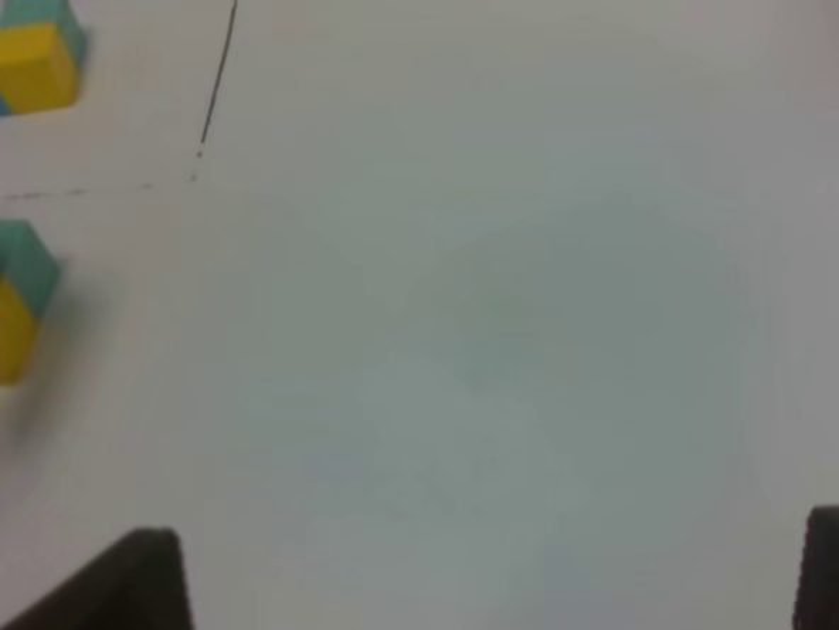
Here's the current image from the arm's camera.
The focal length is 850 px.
Do I correct left or right to get aligned with the teal-green cube at x=30, y=268?
=> left
The teal-green cube at x=30, y=268 is how far from the camera? Round it.
=> 46 cm
